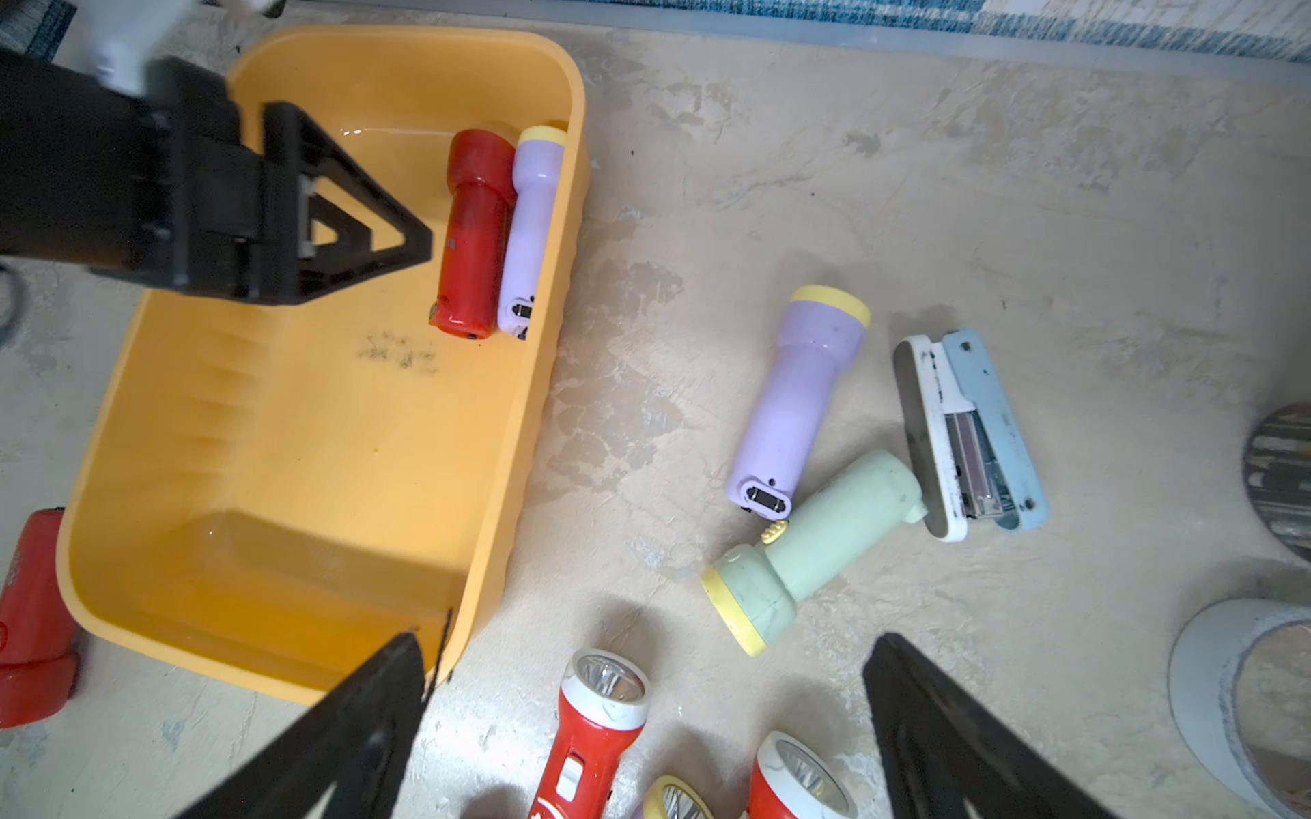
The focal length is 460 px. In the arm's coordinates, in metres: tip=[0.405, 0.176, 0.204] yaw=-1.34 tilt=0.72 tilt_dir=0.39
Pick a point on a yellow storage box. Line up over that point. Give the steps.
Yellow storage box: pixel (298, 493)
Going straight down, the gripper lands at: (691, 579)
Gap right in the image ≈ -0.272 m
Gap up in the image ≈ 0.046 m
Image right, in the arm's axes = (cos(yaw), sin(yaw)) = (cos(-1.34), sin(-1.34)) = (0.229, -0.973)
Image up, in the arm's axes = (-sin(yaw), cos(yaw)) = (0.973, 0.229)
Move = gap right × image right + gap up × image up = -0.272 × (0.229, -0.973) + 0.046 × (0.973, 0.229) = (-0.018, 0.275) m
New position = tip + move = (0.405, 0.176) + (-0.018, 0.275) = (0.387, 0.451) m
Length of the move = √((-0.018)² + 0.275²) = 0.276 m
Lined up already (within 0.02 m)? 0.276 ≥ 0.02, so no
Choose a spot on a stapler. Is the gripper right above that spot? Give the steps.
Stapler: pixel (971, 465)
Going straight down, the gripper lands at: (691, 579)
Gap right in the image ≈ 0.150 m
Gap up in the image ≈ 0.059 m
Image right, in the arm's axes = (cos(yaw), sin(yaw)) = (cos(-1.34), sin(-1.34)) = (0.229, -0.973)
Image up, in the arm's axes = (-sin(yaw), cos(yaw)) = (0.973, 0.229)
Move = gap right × image right + gap up × image up = 0.150 × (0.229, -0.973) + 0.059 × (0.973, 0.229) = (0.092, -0.132) m
New position = tip + move = (0.405, 0.176) + (0.092, -0.132) = (0.497, 0.044) m
Length of the move = √(0.092² + (-0.132)²) = 0.161 m
Lined up (within 0.02 m)? 0.161 ≥ 0.02, so no
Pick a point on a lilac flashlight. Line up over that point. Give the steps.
Lilac flashlight: pixel (826, 319)
Going straight down, the gripper lands at: (691, 579)
Gap right in the image ≈ 0.076 m
Gap up in the image ≈ 0.129 m
Image right, in the arm's axes = (cos(yaw), sin(yaw)) = (cos(-1.34), sin(-1.34)) = (0.229, -0.973)
Image up, in the arm's axes = (-sin(yaw), cos(yaw)) = (0.973, 0.229)
Move = gap right × image right + gap up × image up = 0.076 × (0.229, -0.973) + 0.129 × (0.973, 0.229) = (0.143, -0.044) m
New position = tip + move = (0.405, 0.176) + (0.143, -0.044) = (0.548, 0.132) m
Length of the move = √(0.143² + (-0.044)²) = 0.150 m
Lined up already (within 0.02 m)? 0.150 ≥ 0.02, so no
